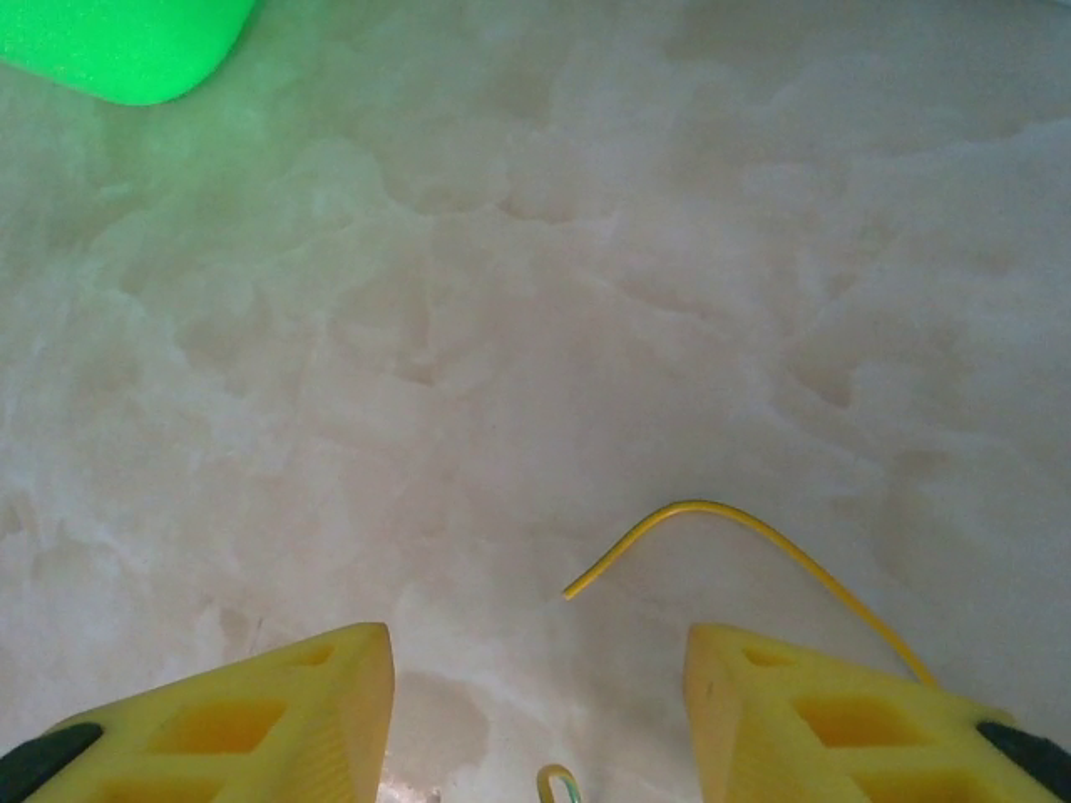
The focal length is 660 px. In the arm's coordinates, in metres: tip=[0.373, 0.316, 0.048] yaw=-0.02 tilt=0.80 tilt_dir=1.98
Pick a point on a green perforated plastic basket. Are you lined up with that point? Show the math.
Green perforated plastic basket: at (124, 51)
Where the gripper would land, going straight down: (611, 638)
Error right in the picture ~ -0.120 m
Error up in the picture ~ 0.149 m
Picture right, in the arm's axes = (cos(yaw), sin(yaw)) = (cos(-0.02), sin(-0.02)) = (1.000, -0.020)
Picture up, in the arm's axes = (-sin(yaw), cos(yaw)) = (0.020, 1.000)
Move = error right * picture right + error up * picture up = -0.120 * (1.000, -0.020) + 0.149 * (0.020, 1.000) = (-0.117, 0.151) m
Target = tip + move = (0.373, 0.316) + (-0.117, 0.151) = (0.256, 0.467) m
Length of the move = sqrt((-0.117)**2 + 0.151**2) = 0.191 m
Lined up (within 0.02 m)? 0.191 >= 0.02, so no
